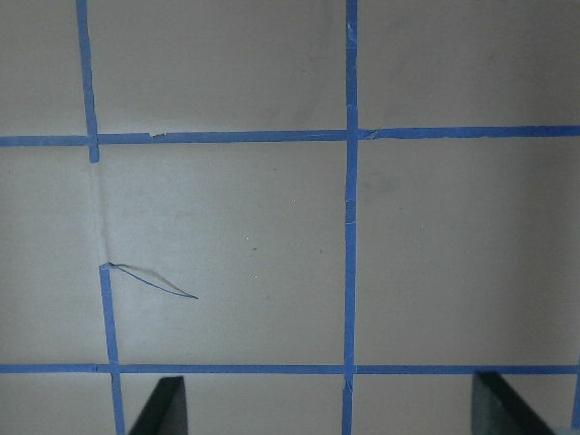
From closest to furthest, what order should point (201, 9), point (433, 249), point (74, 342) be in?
1. point (201, 9)
2. point (433, 249)
3. point (74, 342)

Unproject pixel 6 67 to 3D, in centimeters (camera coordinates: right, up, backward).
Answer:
(-26.5, 14.0, -43.8)

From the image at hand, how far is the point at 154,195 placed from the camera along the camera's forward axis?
0.46m

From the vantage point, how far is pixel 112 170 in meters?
0.46

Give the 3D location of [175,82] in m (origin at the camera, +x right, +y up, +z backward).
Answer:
(-0.105, 0.125, -0.435)

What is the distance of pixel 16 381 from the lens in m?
0.51

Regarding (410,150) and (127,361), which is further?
(127,361)

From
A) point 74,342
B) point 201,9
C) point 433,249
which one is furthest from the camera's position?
point 74,342

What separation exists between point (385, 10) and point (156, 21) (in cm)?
20.5

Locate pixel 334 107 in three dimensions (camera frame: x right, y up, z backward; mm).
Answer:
(41, 101, -435)

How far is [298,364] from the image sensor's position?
492mm

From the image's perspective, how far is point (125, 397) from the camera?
0.51m

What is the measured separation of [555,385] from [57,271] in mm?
525

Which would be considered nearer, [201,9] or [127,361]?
[201,9]

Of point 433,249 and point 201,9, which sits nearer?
point 201,9

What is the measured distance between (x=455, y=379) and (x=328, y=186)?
0.798 ft

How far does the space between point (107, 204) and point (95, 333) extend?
13.9 cm

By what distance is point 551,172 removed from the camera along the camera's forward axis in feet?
1.45

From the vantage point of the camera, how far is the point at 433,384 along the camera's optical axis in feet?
1.61

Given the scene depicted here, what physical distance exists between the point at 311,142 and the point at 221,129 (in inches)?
3.37

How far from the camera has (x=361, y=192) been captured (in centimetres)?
45.1

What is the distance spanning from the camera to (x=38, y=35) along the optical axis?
1.415ft

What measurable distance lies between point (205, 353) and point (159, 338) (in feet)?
0.16
